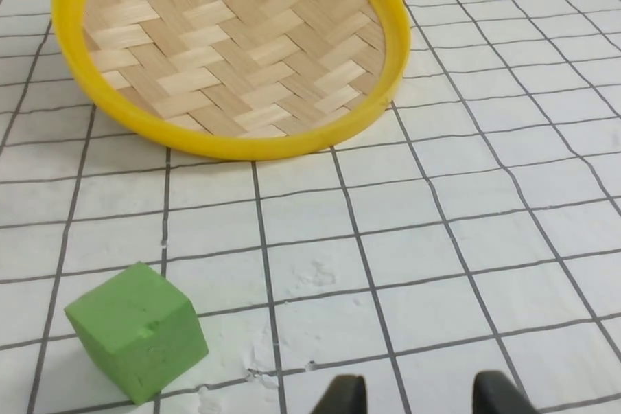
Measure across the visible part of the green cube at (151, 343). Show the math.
Actual span ≈ 4.7 cm
Opposite edges: (104, 283), (177, 377)
Span in pixels = sqrt((177 - 104)^2 + (377 - 283)^2) = 119 px
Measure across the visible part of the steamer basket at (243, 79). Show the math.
Actual span ≈ 19.1 cm
Opposite edges: (76, 80), (399, 80)
Span in pixels = 399 - 76 = 323 px
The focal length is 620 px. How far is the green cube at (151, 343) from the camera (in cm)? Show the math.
Distance from the camera = focal length * actual span / span in pixels = 620 * 4.7 / 119 = 24.5 cm
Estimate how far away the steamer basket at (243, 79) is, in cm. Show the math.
Distance from the camera = focal length * actual span / span in pixels = 620 * 19.1 / 323 = 36.7 cm
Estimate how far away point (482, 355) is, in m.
0.27
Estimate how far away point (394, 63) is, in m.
0.42
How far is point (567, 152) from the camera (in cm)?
38.0
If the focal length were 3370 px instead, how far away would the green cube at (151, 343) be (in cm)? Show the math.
Distance from the camera = focal length * actual span / span in pixels = 3370 * 4.7 / 119 = 133.1 cm
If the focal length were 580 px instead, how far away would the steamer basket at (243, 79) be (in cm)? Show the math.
Distance from the camera = focal length * actual span / span in pixels = 580 * 19.1 / 323 = 34.3 cm
